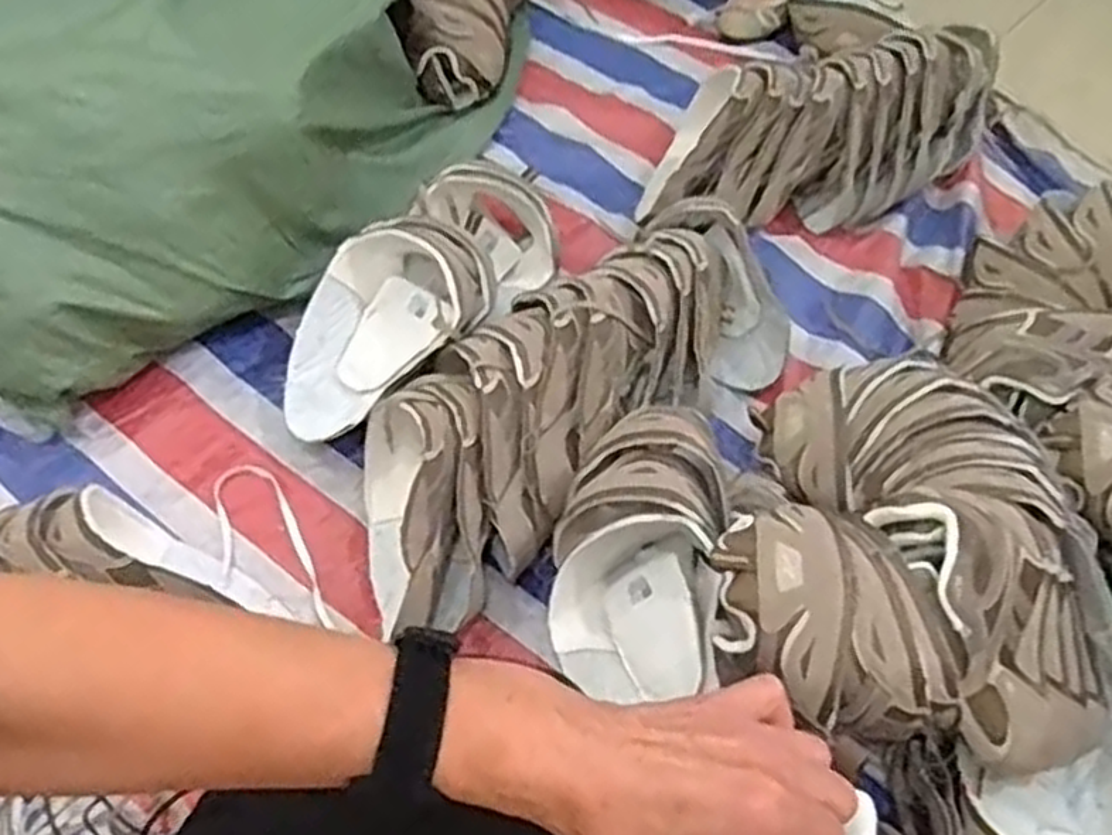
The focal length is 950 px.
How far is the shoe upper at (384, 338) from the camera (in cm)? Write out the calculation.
Edges: (288, 429), (488, 258)
True size ≈ 27.8 cm
Size in pixels = sqrt((488 - 288)^2 + (429 - 258)^2) = 263 px
Distance from the camera = focal length * true size / size in pixels = 950 * 27.8 / 263 = 100.4 cm
